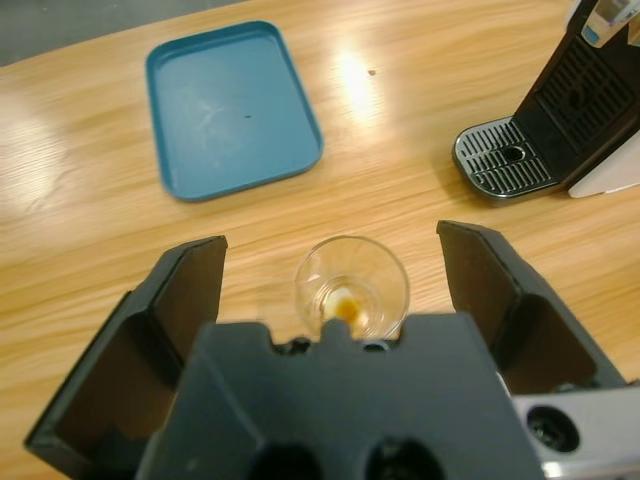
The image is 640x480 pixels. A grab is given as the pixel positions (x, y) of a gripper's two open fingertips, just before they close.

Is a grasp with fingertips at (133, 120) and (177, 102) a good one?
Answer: Yes

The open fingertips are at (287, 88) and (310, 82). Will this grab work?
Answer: Yes

